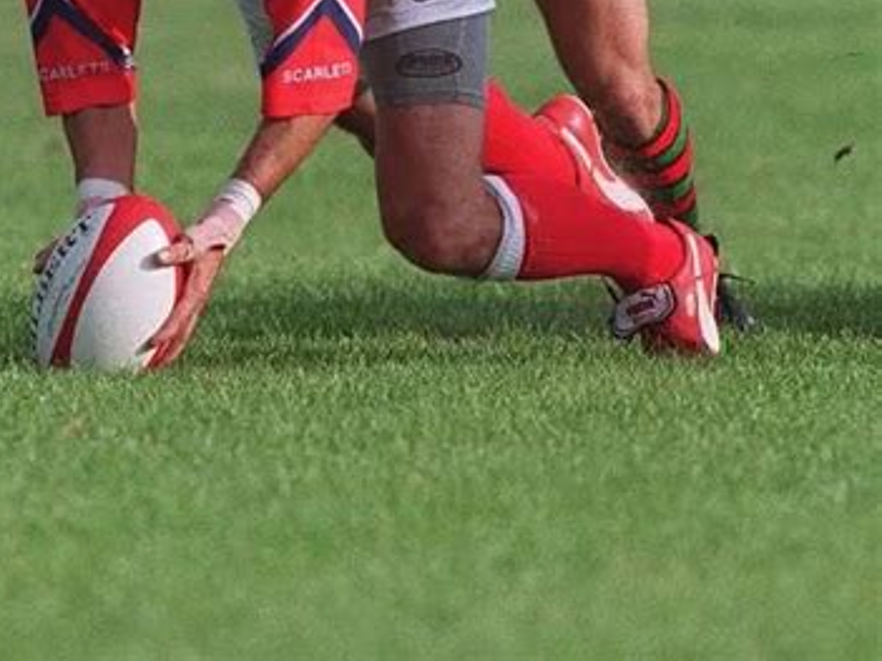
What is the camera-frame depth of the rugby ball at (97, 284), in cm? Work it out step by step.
Edge pixels: (114, 197), (114, 374)
True size across the line of sight ≈ 33.7 cm
Size in pixels = 374 - 197 = 177 px
Focal length ≈ 8290 px
Distance from the camera = focal length · true size / size in pixels = 8290 · 33.7 / 177 = 1578.4 cm
